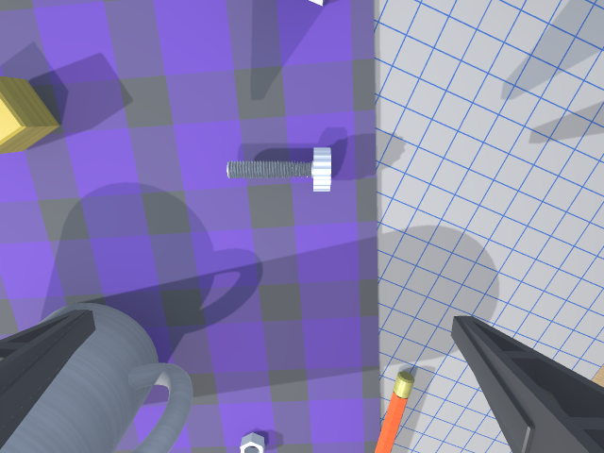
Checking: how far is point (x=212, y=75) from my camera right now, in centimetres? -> Approximately 16.4 centimetres.
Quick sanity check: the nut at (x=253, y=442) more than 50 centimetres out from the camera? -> Nope.
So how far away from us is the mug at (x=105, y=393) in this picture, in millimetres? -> Approximately 160 millimetres.
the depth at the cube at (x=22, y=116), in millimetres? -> Approximately 151 millimetres.
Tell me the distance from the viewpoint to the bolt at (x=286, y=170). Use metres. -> Approximately 0.162 metres.
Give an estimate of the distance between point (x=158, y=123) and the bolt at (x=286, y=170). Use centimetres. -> Approximately 6.4 centimetres.
